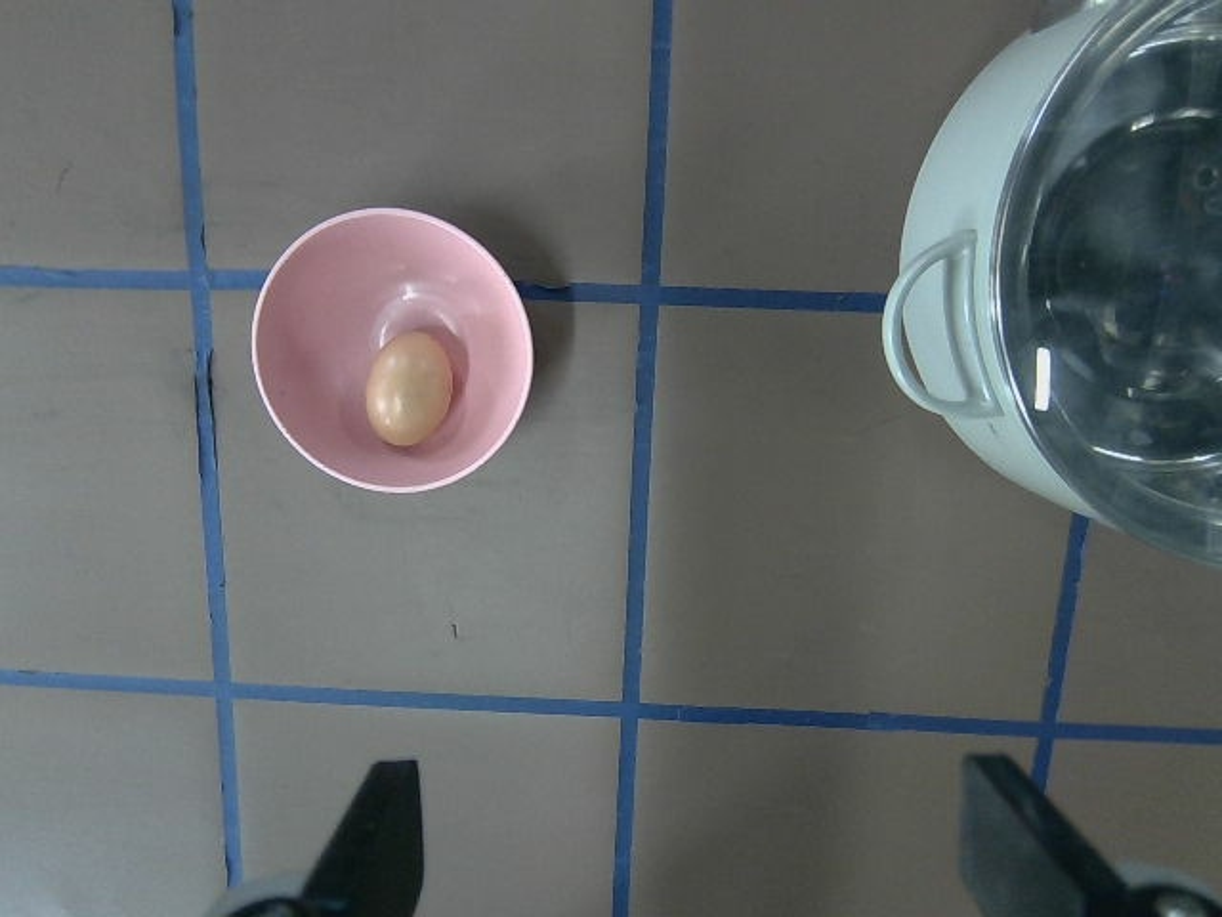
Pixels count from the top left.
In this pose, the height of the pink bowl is 55 millimeters.
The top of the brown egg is 35 millimeters above the table.
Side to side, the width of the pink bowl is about 132 millimeters.
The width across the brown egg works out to 42 millimeters.
